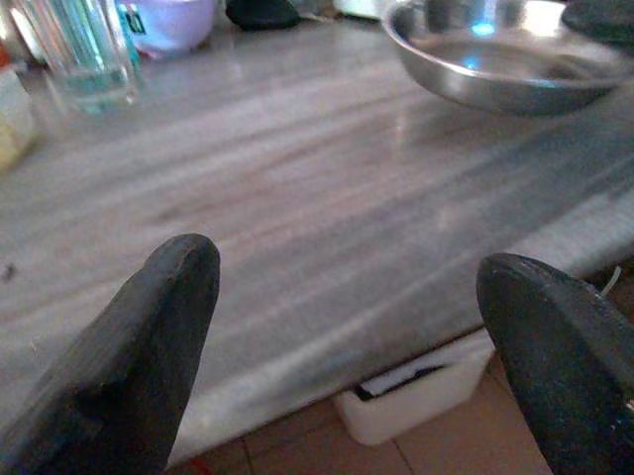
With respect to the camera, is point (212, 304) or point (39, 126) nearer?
point (212, 304)

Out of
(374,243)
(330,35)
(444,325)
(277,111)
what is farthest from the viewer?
(330,35)

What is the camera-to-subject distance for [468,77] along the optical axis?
8.10 inches

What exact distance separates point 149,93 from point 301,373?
1.007 ft

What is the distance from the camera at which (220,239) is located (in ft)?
0.546

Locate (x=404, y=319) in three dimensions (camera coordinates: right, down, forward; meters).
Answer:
(0.027, 0.026, 0.128)

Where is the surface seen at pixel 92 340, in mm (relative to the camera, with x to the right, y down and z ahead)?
(-34, 16, 60)

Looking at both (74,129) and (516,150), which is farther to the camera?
(74,129)

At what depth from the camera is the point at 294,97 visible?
303mm

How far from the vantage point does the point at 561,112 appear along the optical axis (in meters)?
0.207

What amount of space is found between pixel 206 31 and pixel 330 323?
471 mm

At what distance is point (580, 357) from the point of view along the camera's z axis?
65mm

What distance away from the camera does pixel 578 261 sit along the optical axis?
0.465 ft

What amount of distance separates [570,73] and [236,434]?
0.276 metres

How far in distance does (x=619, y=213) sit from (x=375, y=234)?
3.88 inches

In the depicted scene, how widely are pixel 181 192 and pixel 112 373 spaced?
6.19 inches

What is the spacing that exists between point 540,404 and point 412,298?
61 mm

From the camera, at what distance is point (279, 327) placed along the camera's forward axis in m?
0.128

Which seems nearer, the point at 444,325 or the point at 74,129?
the point at 444,325

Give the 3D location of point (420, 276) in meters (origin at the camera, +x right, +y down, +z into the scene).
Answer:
(0.035, 0.014, 0.141)

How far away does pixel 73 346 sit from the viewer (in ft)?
0.198

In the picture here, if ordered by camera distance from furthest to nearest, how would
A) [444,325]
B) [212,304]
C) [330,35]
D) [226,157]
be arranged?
[330,35] → [226,157] → [444,325] → [212,304]

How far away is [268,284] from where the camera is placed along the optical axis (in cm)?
14.3
